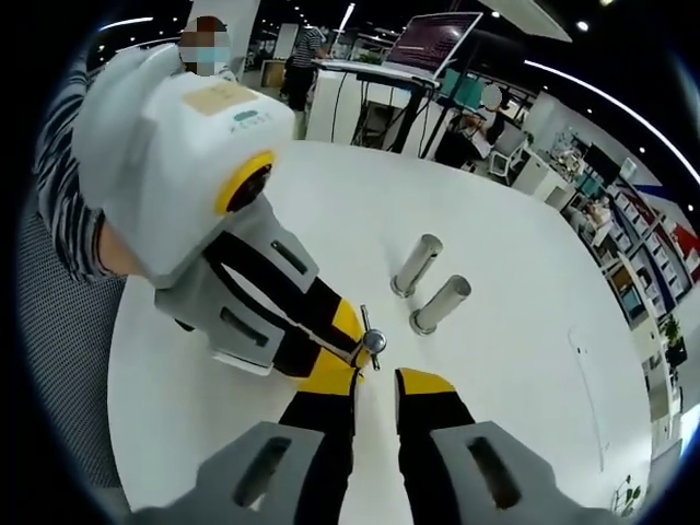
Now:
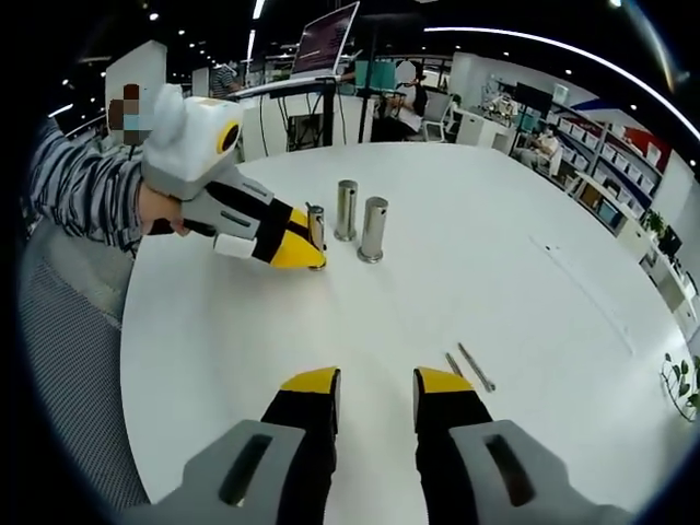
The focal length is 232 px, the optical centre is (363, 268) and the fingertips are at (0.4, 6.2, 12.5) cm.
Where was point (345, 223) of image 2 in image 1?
[409, 278]
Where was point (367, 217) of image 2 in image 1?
[444, 297]
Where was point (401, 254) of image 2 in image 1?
[453, 331]
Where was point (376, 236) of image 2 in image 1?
[440, 315]
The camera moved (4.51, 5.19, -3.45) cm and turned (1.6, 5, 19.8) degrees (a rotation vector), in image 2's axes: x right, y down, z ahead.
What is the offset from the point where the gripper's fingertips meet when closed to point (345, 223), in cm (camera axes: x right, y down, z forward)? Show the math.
Same point in image 1: (409, 278)
Lens distortion: small
Corrected for the turn = (409, 278) rotated by (-1.6, -5, -19.8) degrees = (390, 272)
Shift in y = 272 - 223 = 49 px
Pixels from centre = 272 - 268 = 4 px
Depth = (focal length × move down - pixels from centre × move ahead) / shift = (232 × 5.19 - 4 × (-3.45)) / 49 = (1204.08 - (-13.8)) / 49 = 1217.88 / 49 = 24.9 cm
Right of the camera = (x - centre x) × depth / focal length = (345 - 363) × 24.9 / 232 = -1.9 cm
Down from the camera = (y - centre y) × depth / focal length = (223 - 268) × 24.9 / 232 = -4.8 cm
From the fingertips = (right, down, depth) - fingertips = (-1.9, -4.8, 24.9) - (0.4, 6.2, 12.5) = (-2.3, -11.0, 12.4) cm
Would the fingertips close on that exact spot? no
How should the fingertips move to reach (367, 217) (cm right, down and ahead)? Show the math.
Same point in image 1: (444, 297)
Lens distortion: small
Corrected for the turn = (444, 297) rotated by (-1.6, -5, -19.8) degrees = (428, 278)
Shift in x = 428 - 367 = 61 px
Pixels from centre = 428 - 363 = 65 px
Depth = (focal length × move right - pixels from centre × move ahead) / shift = (232 × 4.51 - 65 × (-3.45)) / 61 = (1046.32 - (-224.25)) / 61 = 1270.57 / 61 = 20.8 cm
Right of the camera = (x - centre x) × depth / focal length = (367 - 363) × 20.8 / 232 = 0.4 cm
Down from the camera = (y - centre y) × depth / focal length = (217 - 268) × 20.8 / 232 = -4.6 cm
From the fingertips = (right, down, depth) - fingertips = (0.4, -4.6, 20.8) - (0.4, 6.2, 12.5) = (0.0, -10.8, 8.3) cm
Would the fingertips close on that exact spot? no
